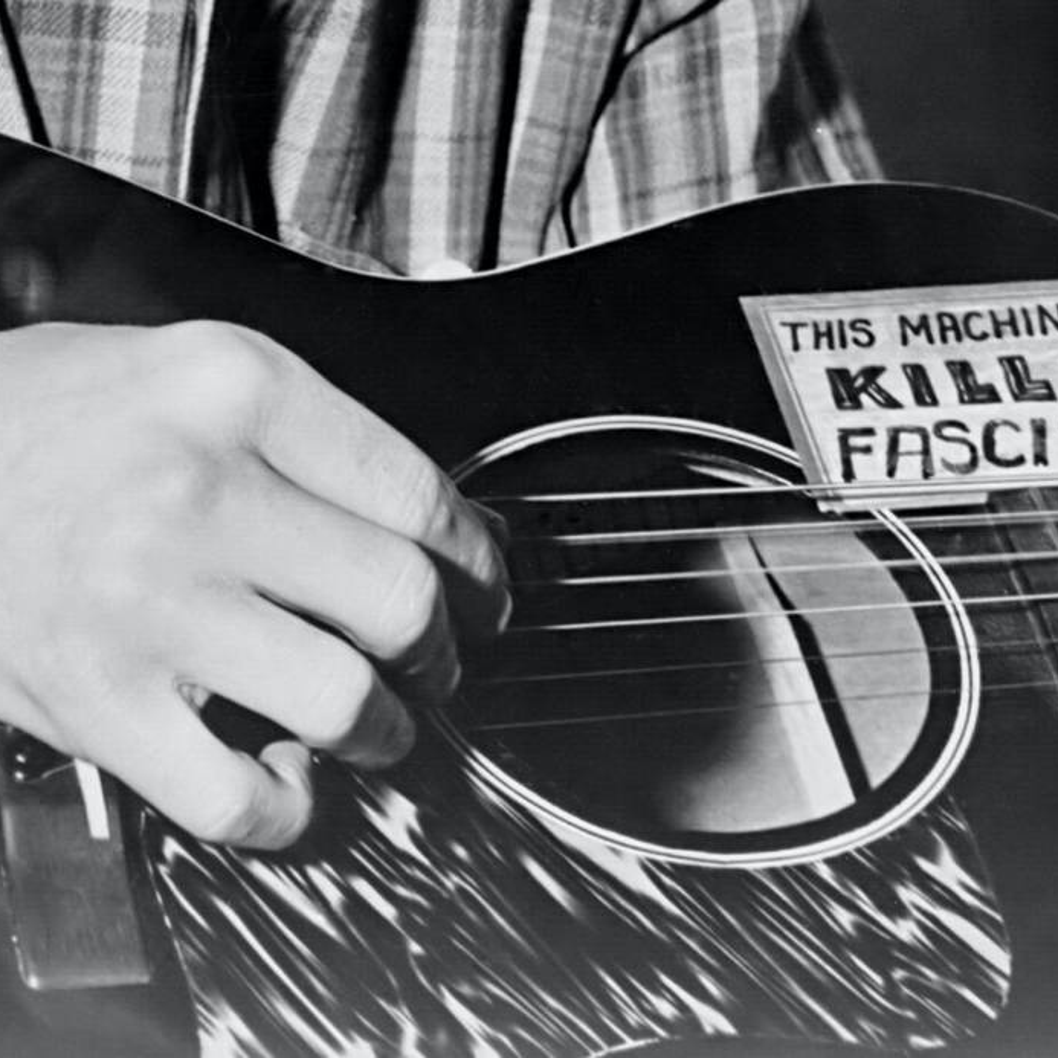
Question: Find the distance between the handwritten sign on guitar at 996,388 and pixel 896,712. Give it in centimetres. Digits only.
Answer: 9.6

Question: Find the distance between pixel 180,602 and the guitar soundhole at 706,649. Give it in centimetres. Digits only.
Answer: 11.7

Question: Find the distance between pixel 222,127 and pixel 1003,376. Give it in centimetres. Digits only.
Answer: 20.0

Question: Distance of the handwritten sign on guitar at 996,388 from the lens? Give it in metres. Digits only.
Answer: 0.571

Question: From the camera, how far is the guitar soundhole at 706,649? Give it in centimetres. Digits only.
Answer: 51.7

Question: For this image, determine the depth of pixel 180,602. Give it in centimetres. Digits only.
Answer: 47.4

